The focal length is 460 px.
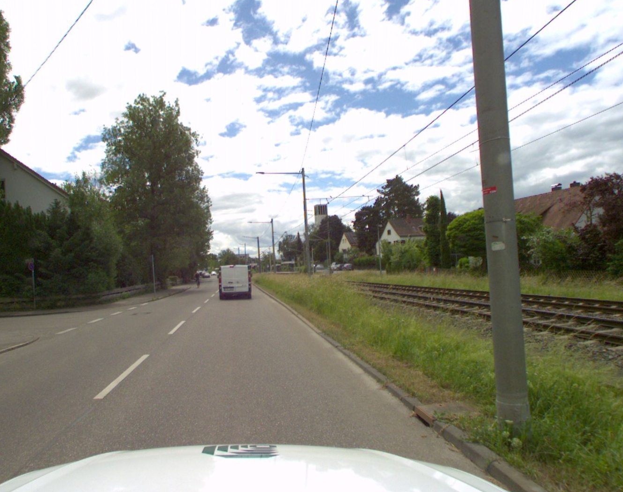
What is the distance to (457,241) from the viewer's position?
144ft

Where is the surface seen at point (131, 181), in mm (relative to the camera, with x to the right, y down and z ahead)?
(-15097, -5320, 36173)

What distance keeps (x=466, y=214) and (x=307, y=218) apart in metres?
15.8

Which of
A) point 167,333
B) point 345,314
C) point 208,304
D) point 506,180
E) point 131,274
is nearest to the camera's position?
point 506,180

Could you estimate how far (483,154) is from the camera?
4.19m

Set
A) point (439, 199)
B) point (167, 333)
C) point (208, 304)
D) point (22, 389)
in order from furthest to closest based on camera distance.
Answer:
1. point (439, 199)
2. point (208, 304)
3. point (167, 333)
4. point (22, 389)

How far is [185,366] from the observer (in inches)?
274

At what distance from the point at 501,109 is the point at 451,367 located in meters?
3.33

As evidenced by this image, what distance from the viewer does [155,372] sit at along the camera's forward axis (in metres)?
6.54

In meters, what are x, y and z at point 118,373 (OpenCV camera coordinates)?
(-2.98, 1.92, 6.46)

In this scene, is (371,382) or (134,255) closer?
(371,382)

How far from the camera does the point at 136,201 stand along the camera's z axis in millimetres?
38521

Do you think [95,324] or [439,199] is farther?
[439,199]

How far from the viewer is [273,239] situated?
68.5m

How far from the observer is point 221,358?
25.4 feet

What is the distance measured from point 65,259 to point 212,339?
18088 millimetres

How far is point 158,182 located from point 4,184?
14767 mm

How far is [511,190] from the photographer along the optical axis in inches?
165

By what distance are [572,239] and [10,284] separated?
33.6 m

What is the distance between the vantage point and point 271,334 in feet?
35.1

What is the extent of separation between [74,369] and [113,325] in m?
7.32

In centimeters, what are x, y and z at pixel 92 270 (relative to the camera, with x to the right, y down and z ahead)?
(-1306, 138, 2514)

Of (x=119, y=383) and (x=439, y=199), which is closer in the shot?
(x=119, y=383)
